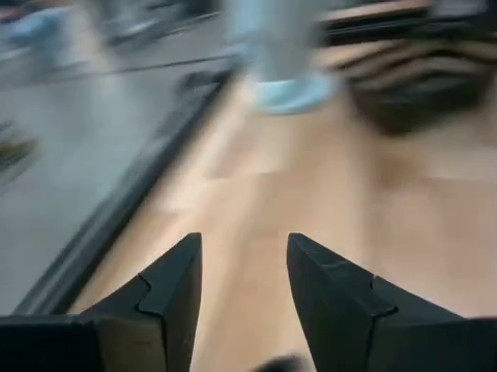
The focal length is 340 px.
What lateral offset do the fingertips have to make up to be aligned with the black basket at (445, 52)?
right by 25.8 centimeters

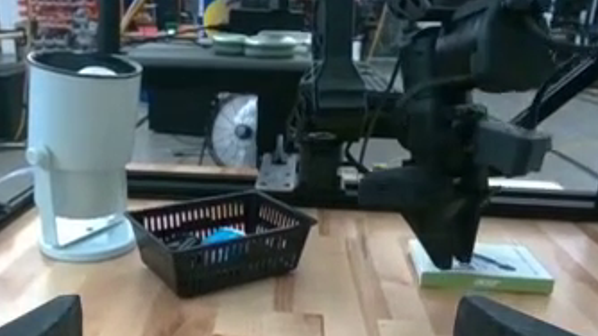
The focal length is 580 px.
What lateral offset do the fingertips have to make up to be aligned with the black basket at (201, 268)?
left by 2.6 centimeters

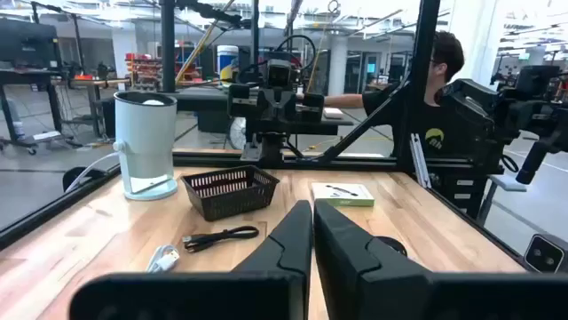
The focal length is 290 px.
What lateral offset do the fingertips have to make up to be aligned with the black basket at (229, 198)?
left by 9.9 centimeters

